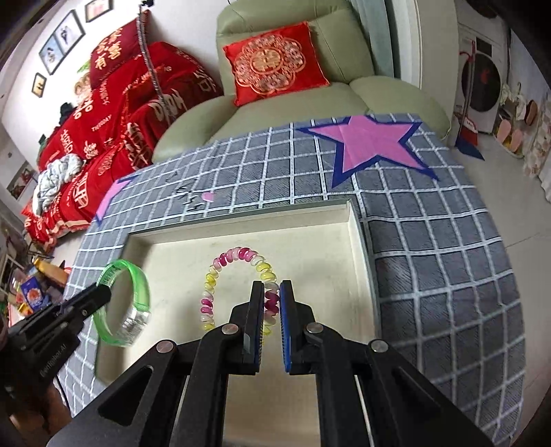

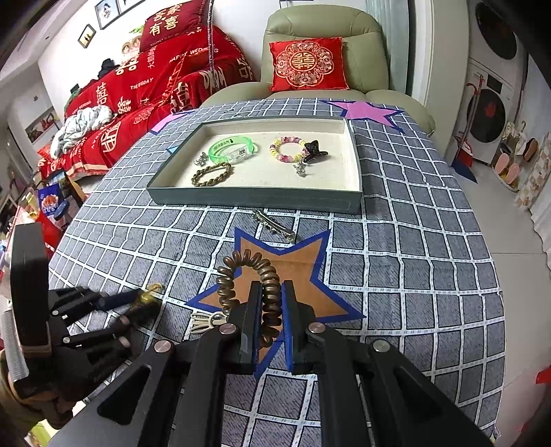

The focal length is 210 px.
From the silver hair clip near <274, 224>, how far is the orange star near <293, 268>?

5.8 centimetres

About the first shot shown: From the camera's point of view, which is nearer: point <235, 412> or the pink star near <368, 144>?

point <235, 412>

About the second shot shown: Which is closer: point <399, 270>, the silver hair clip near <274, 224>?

point <399, 270>

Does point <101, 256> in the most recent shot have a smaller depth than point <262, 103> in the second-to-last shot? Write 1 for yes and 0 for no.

1

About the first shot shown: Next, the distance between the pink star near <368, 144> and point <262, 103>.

60.6 centimetres

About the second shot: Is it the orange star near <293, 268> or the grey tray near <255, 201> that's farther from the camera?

the grey tray

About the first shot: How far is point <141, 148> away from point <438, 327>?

107.1 centimetres

